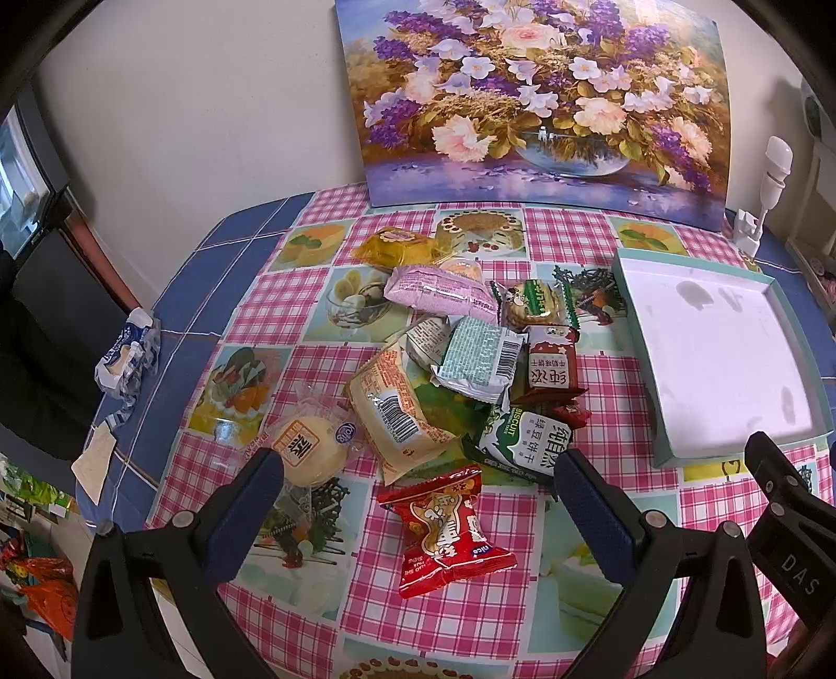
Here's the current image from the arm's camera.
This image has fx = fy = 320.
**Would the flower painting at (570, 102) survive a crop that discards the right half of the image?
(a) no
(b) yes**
a

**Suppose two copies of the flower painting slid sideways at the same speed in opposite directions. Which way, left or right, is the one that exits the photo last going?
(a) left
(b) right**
a

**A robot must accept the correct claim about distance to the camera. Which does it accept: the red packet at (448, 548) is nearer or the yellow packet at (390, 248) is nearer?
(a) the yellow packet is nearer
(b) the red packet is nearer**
b

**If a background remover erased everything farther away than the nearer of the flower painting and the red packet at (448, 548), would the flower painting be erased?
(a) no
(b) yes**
b

